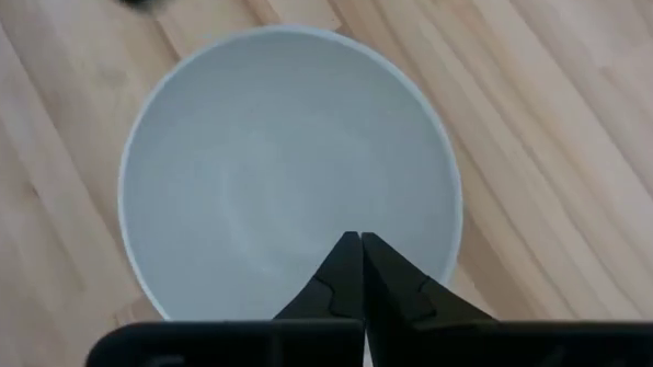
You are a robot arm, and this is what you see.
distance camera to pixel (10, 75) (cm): 35.2
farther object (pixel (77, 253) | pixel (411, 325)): pixel (77, 253)
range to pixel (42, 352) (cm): 32.7
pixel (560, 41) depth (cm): 27.5
